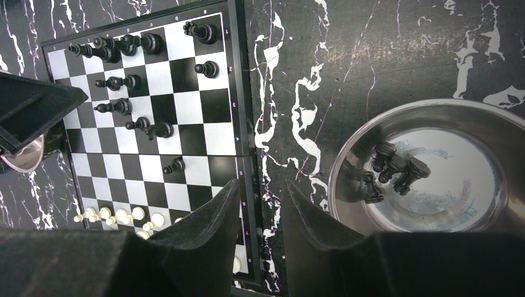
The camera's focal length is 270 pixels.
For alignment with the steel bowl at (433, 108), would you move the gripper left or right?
I'm going with right.
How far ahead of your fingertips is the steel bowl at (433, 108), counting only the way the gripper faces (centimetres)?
4.8 cm ahead.
